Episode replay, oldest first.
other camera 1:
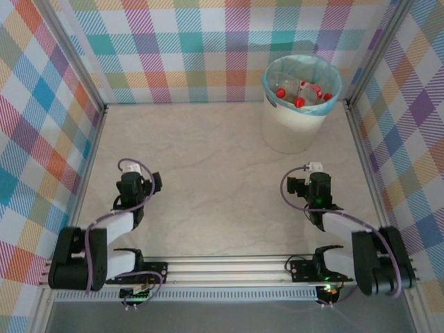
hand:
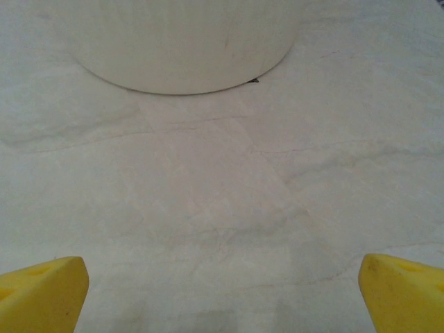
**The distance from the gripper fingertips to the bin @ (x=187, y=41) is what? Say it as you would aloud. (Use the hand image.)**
fourteen centimetres

